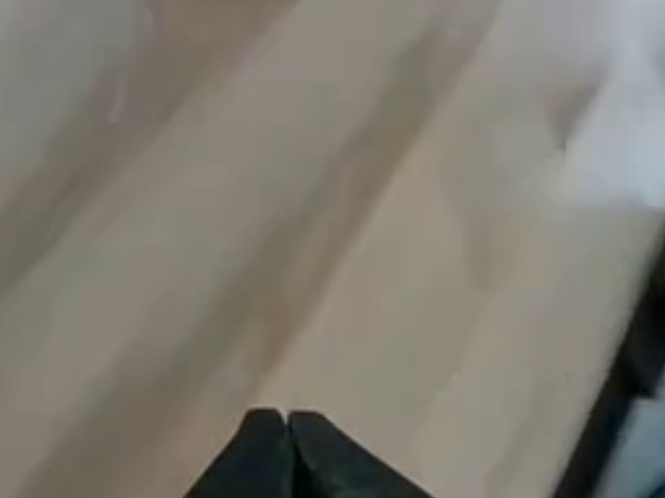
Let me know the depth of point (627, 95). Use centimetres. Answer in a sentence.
The camera sees point (627, 95) at a depth of 26.8 cm.

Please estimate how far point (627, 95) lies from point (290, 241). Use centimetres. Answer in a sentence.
A string stretched from point (627, 95) to point (290, 241) would measure 13.7 cm.

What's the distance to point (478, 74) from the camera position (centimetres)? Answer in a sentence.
The depth at point (478, 74) is 22.3 cm.

